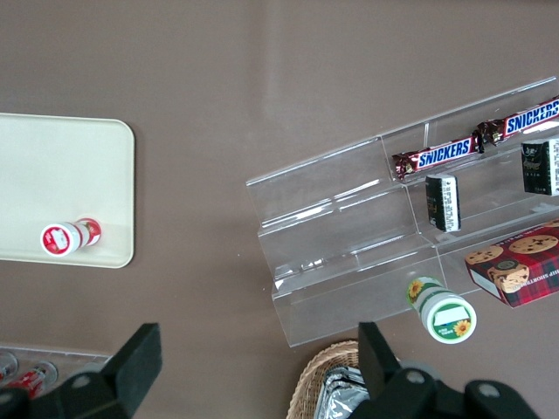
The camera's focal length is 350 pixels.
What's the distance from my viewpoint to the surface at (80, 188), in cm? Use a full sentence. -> Seen from the camera, the surface at (80, 188) lies at a depth of 59.9 centimetres.
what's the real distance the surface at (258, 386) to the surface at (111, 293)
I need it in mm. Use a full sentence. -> Going straight from the surface at (258, 386) to the surface at (111, 293) covers 314 millimetres.
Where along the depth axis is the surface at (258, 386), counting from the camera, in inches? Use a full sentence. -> Along the camera's viewing axis, the surface at (258, 386) is 24.9 inches out.
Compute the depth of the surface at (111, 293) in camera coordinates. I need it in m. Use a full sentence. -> The estimated depth of the surface at (111, 293) from the camera is 0.624 metres.
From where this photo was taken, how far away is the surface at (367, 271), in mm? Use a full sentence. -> In camera coordinates, the surface at (367, 271) has a depth of 539 millimetres.
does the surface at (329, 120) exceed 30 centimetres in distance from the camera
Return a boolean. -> true
